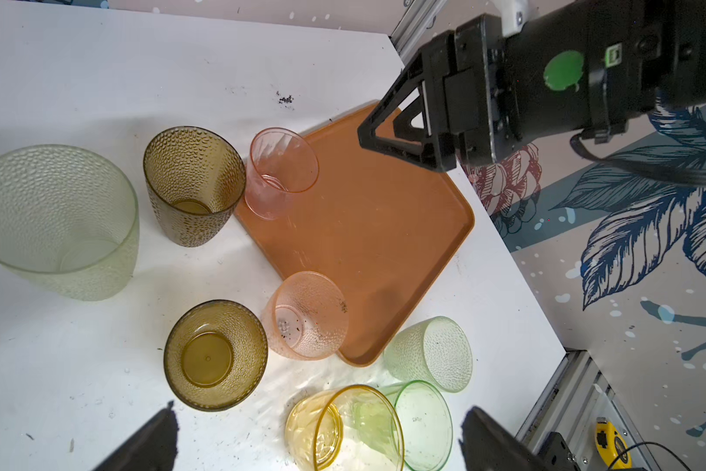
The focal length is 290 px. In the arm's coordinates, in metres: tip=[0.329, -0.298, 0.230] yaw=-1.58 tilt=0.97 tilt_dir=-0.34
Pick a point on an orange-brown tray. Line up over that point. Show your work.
Orange-brown tray: at (377, 229)
Where the gripper would land: (231, 410)
Error right in the picture ≈ 0.197 m
Error up in the picture ≈ 0.217 m
Picture right, in the arm's axes = (cos(yaw), sin(yaw)) = (cos(-1.58), sin(-1.58)) = (-0.009, -1.000)
Picture up, in the arm's axes = (-sin(yaw), cos(yaw)) = (1.000, -0.009)
Move = error right × picture right + error up × picture up = 0.197 × (-0.009, -1.000) + 0.217 × (1.000, -0.009) = (0.215, -0.199) m
New position = tip + move = (0.329, -0.298) + (0.215, -0.199) = (0.544, -0.497) m
Length of the move = √(0.215² + (-0.199)²) = 0.293 m
Lined up already (within 0.02 m)? 0.293 ≥ 0.02, so no
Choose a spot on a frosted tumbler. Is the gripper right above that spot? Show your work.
Frosted tumbler: at (50, 205)
Where the gripper would land: (231, 410)
Error right in the picture ≈ -0.143 m
Error up in the picture ≈ 0.127 m
Picture right, in the arm's axes = (cos(yaw), sin(yaw)) = (cos(-1.58), sin(-1.58)) = (-0.009, -1.000)
Picture up, in the arm's axes = (-sin(yaw), cos(yaw)) = (1.000, -0.009)
Move = error right × picture right + error up × picture up = -0.143 × (-0.009, -1.000) + 0.127 × (1.000, -0.009) = (0.128, 0.142) m
New position = tip + move = (0.329, -0.298) + (0.128, 0.142) = (0.457, -0.156) m
Length of the move = √(0.128² + 0.142²) = 0.191 m
Lined up (within 0.02 m)? 0.191 ≥ 0.02, so no
